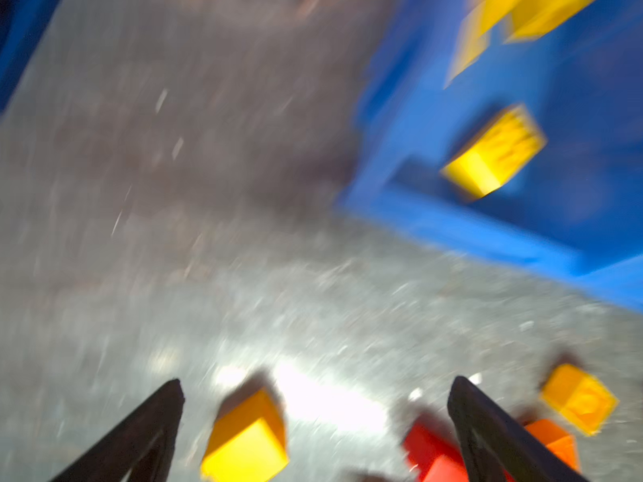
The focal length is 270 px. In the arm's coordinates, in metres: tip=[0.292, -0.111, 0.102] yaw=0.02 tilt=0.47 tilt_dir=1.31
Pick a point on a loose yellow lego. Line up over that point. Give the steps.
Loose yellow lego: at (244, 434)
Going straight down, the gripper lands at: (293, 315)
Gap right in the image ≈ -0.030 m
Gap up in the image ≈ -0.054 m
Image right, in the arm's axes = (cos(yaw), sin(yaw)) = (cos(0.02), sin(0.02)) = (1.000, 0.020)
Image up, in the arm's axes = (-sin(yaw), cos(yaw)) = (-0.020, 1.000)
Move = gap right · image right + gap up · image up = -0.030 · (1.000, 0.020) + (-0.054) · (-0.020, 1.000) = (-0.029, -0.055) m
New position = tip + move = (0.292, -0.111) + (-0.029, -0.055) = (0.263, -0.166) m
Distance to move = √((-0.029)² + (-0.055)²) = 0.062 m
Lined up before the move (within 0.02 m)? 0.062 ≥ 0.02, so no
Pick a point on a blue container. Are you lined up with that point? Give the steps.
Blue container: at (454, 233)
Going straight down, the gripper lands at: (293, 315)
Gap right in the image ≈ 0.081 m
Gap up in the image ≈ 0.053 m
Image right, in the arm's axes = (cos(yaw), sin(yaw)) = (cos(0.02), sin(0.02)) = (1.000, 0.020)
Image up, in the arm's axes = (-sin(yaw), cos(yaw)) = (-0.020, 1.000)
Move = gap right · image right + gap up · image up = 0.081 · (1.000, 0.020) + 0.053 · (-0.020, 1.000) = (0.080, 0.055) m
New position = tip + move = (0.292, -0.111) + (0.080, 0.055) = (0.372, -0.056) m
Distance to move = √(0.080² + 0.055²) = 0.097 m
Lined up (within 0.02 m)? 0.097 ≥ 0.02, so no
